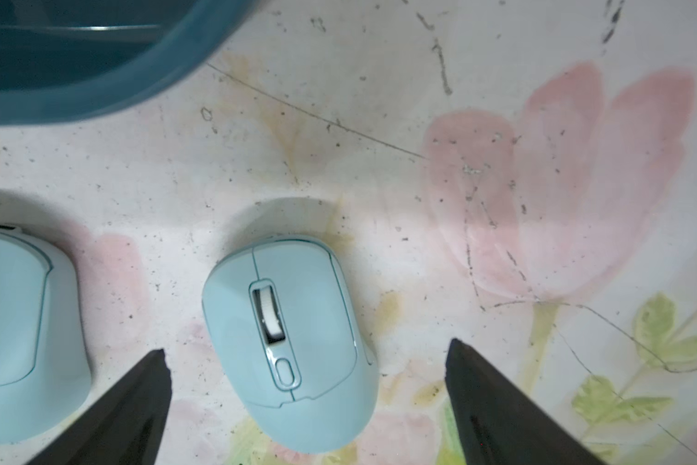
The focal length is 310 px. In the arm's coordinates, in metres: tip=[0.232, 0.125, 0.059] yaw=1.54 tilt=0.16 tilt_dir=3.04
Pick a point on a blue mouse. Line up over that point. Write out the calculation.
Blue mouse: pixel (299, 363)
Where the gripper would land: (307, 317)
Error right in the picture ≈ -0.003 m
Error up in the picture ≈ -0.016 m
Picture right, in the arm's axes = (cos(yaw), sin(yaw)) = (cos(1.54), sin(1.54)) = (0.031, 1.000)
Picture up, in the arm's axes = (-sin(yaw), cos(yaw)) = (-1.000, 0.031)
Move = error right · picture right + error up · picture up = -0.003 · (0.031, 1.000) + (-0.016) · (-1.000, 0.031) = (0.016, -0.003) m
Target = tip + move = (0.232, 0.125) + (0.016, -0.003) = (0.248, 0.122) m
Length of the move = √(0.016² + (-0.003)²) = 0.016 m
Lined up to begin with (within 0.02 m)? 0.016 < 0.02, so yes
